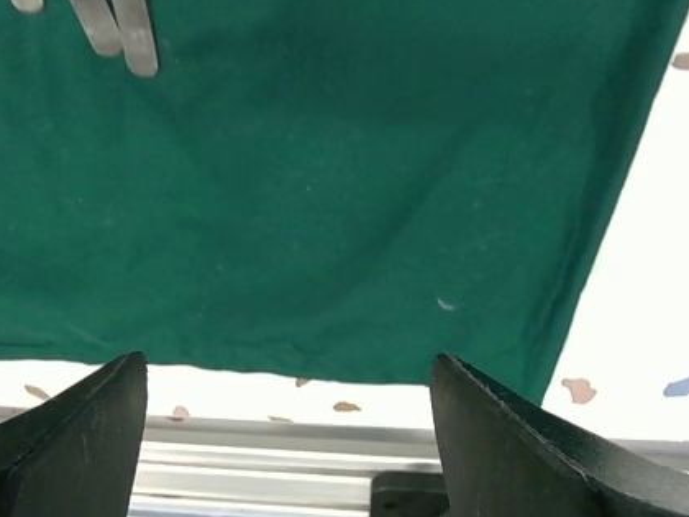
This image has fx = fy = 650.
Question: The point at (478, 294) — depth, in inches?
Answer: 9.6

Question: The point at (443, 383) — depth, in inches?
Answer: 5.4

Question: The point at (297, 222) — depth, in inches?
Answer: 9.1

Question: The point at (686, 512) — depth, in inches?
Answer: 2.4

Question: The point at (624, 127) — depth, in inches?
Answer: 7.9

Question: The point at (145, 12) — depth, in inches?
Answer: 7.4

